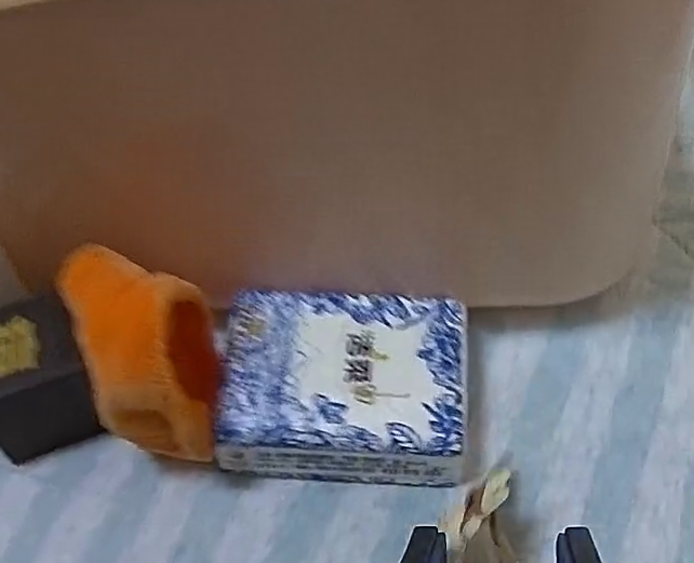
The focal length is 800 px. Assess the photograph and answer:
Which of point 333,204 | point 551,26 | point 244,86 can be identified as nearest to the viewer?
point 551,26

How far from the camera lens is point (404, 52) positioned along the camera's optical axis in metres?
0.164

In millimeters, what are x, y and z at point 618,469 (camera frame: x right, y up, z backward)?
(70, -48, -196)

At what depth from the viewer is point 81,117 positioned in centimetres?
18.7

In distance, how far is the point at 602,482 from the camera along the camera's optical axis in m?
0.195

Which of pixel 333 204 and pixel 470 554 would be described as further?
pixel 333 204

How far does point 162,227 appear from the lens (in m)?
0.213

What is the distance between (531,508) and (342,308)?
0.241ft

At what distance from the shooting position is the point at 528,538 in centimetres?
18.9

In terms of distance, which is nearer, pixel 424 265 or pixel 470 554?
pixel 470 554

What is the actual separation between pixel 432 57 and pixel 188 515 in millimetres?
131

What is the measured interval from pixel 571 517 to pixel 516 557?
19 millimetres

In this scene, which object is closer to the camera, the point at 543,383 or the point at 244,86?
the point at 244,86

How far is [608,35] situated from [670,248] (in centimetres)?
10.8

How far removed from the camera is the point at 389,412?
198 millimetres

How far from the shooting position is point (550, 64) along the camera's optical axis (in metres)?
0.161

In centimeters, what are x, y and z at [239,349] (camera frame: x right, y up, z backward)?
(-2.9, -1.8, -21.6)

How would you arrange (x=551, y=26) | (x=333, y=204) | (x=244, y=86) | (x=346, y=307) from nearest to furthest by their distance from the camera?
(x=551, y=26) → (x=244, y=86) → (x=333, y=204) → (x=346, y=307)

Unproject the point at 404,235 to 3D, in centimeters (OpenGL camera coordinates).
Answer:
(1.5, 1.2, -20.6)

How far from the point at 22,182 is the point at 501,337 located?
0.142m

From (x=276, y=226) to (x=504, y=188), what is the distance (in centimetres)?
5.9

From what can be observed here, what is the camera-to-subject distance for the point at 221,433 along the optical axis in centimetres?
20.0

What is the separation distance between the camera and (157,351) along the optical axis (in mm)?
183
